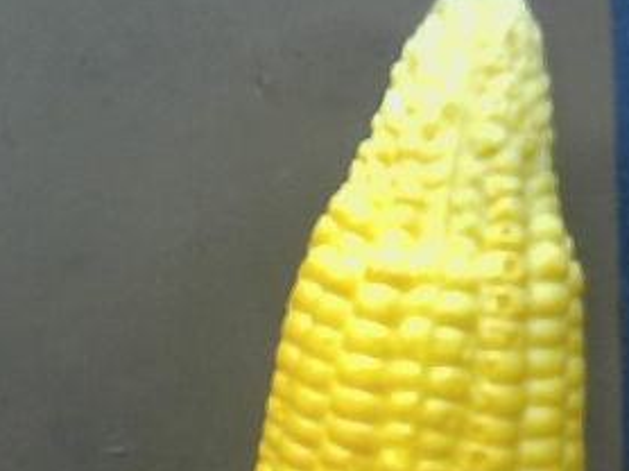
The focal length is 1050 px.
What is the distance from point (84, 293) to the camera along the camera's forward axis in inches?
6.57

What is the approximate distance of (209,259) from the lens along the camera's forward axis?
16.5 centimetres

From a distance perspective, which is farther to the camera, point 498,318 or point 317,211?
point 317,211

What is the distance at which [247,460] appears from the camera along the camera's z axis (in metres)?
0.171

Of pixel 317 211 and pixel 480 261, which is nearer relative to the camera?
pixel 480 261

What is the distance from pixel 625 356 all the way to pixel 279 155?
63 mm

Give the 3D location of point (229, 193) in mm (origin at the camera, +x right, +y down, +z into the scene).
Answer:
(-13, -7, 163)

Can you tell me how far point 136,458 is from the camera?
0.562ft

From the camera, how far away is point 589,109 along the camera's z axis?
0.520ft

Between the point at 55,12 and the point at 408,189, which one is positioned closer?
the point at 408,189

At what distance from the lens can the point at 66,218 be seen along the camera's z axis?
0.165 metres

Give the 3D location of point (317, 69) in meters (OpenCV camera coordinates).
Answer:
(0.001, -0.025, 0.159)

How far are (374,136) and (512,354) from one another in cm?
3.4

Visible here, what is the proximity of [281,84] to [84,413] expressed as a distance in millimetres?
62

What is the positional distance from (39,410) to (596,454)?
0.295 ft

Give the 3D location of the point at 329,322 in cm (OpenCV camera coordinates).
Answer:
(0.2, 1.1, 13.2)

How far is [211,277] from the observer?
0.543 feet

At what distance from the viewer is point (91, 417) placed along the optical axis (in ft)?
0.559

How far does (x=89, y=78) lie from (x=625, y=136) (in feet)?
0.270

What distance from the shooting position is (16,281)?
0.548 ft

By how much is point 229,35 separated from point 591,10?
54 millimetres
